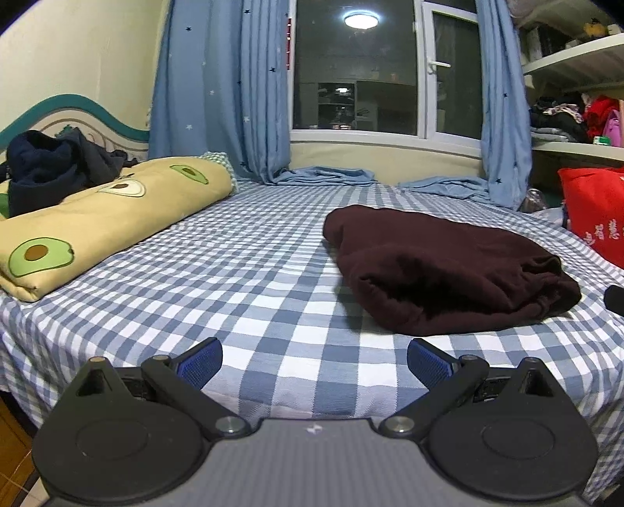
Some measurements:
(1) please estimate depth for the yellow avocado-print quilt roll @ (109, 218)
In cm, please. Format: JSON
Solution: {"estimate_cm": 47.9}
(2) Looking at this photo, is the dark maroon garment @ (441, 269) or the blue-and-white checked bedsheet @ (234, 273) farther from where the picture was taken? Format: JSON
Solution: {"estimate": "blue-and-white checked bedsheet"}
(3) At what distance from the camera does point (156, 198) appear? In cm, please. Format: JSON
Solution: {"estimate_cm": 63.2}
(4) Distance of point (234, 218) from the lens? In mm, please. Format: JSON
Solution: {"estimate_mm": 766}
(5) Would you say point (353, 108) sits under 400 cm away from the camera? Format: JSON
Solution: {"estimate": true}
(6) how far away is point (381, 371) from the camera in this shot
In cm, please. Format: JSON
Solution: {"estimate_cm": 23.3}
